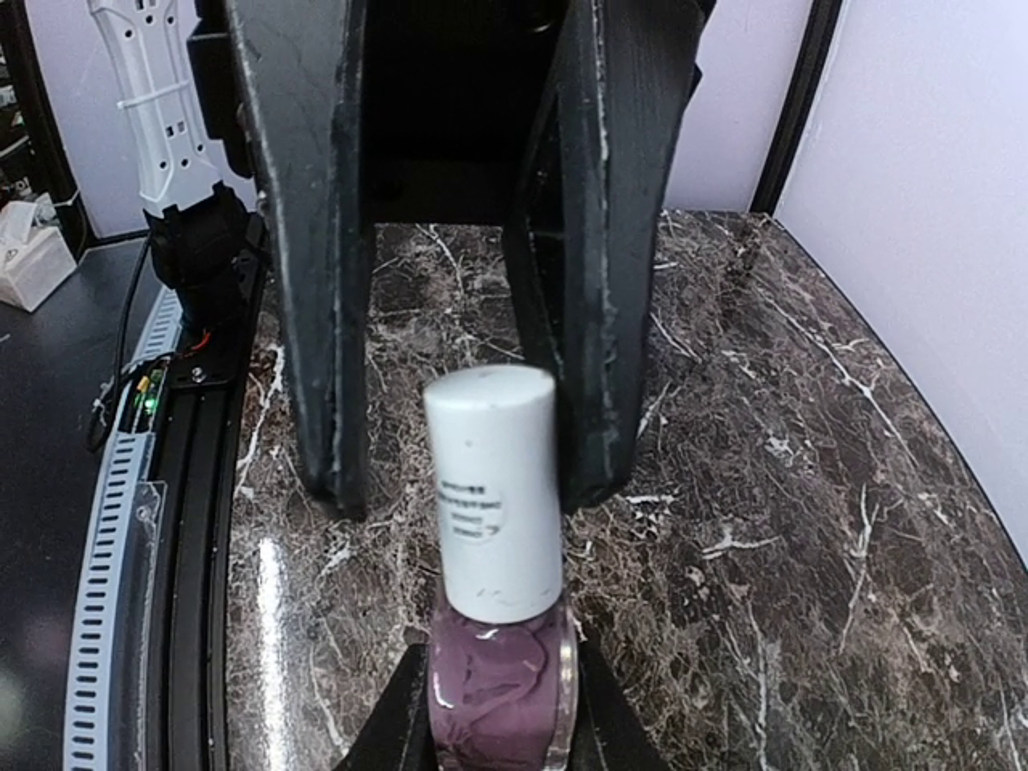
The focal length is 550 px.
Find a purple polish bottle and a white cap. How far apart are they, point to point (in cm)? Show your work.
Purple polish bottle: at (505, 646), depth ≈ 6.6 cm
White cap: at (490, 413), depth ≈ 5.8 cm
Gap across the image ≈ 3.1 cm
Depth gap = 6.6 - 5.8 = 0.8 cm
Distance = √(gap across the image² + depth gap²) = √(3.1² + 0.8²) = 3.2 cm
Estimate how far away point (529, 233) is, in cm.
10.4
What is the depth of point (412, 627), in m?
0.330
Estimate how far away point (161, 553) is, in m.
0.339
